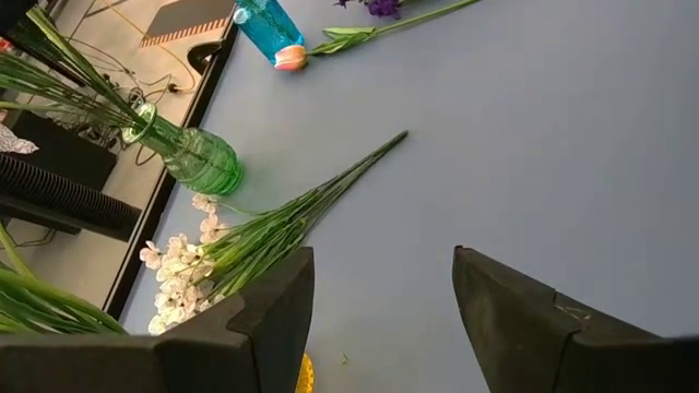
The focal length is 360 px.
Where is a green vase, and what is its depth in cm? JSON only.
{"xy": [200, 158], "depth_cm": 40.9}
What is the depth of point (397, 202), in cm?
34.3
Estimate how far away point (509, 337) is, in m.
0.075
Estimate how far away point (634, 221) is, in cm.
24.9
